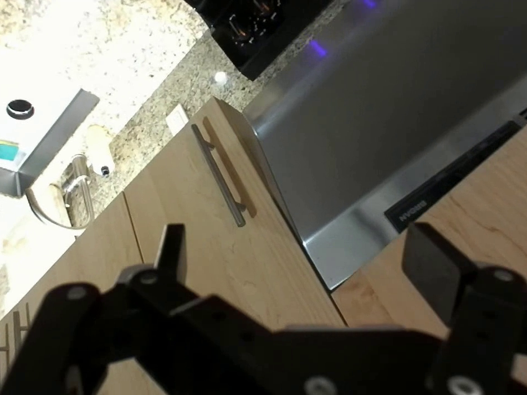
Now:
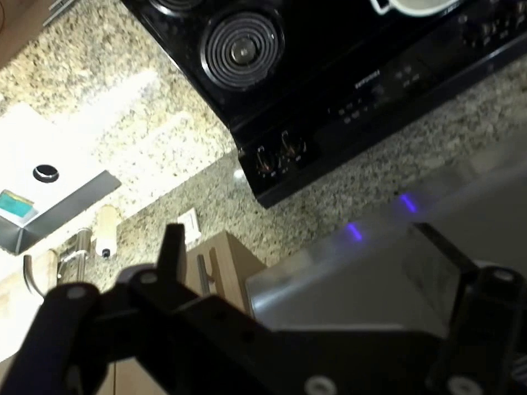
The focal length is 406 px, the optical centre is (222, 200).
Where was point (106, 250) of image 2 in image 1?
[104, 168]
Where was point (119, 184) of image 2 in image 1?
[97, 99]
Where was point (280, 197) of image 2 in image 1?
[264, 65]
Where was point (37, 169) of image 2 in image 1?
[10, 107]
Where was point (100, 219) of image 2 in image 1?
[89, 141]
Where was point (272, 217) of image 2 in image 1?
[260, 88]
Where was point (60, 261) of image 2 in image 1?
[64, 193]
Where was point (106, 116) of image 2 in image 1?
[59, 24]
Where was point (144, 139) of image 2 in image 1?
[109, 43]
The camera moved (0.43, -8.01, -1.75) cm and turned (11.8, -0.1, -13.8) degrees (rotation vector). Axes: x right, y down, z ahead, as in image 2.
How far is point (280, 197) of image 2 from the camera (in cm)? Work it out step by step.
Match in image 1: (264, 65)
Lens distortion: small
Corrected for the turn = (264, 65) rotated by (-11.8, 0.1, 13.8) degrees = (283, 165)
Parallax in y = 165 - 197 = -32 px
Pixels from centre = 165 - 200 = -35 px
Depth = (focal length * move down - pixels from centre * move ahead) / parallax = (406 * (-8.01) - (-35) * (-1.75)) / (-32) = (-3252.06 - 61.25) / (-32) = -3313.31 / (-32) = 103.5 cm
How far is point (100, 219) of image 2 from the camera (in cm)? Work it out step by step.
Match in image 1: (89, 141)
Lens distortion: small
Corrected for the turn = (89, 141) rotated by (-11.8, 0.1, 13.8) degrees = (100, 195)
Parallax in y = 195 - 219 = -24 px
Pixels from centre = 195 - 200 = -5 px
Depth = (focal length * move down - pixels from centre * move ahead) / parallax = (406 * (-8.01) - (-5) * (-1.75)) / (-24) = (-3252.06 - 8.75) / (-24) = -3260.81 / (-24) = 135.9 cm
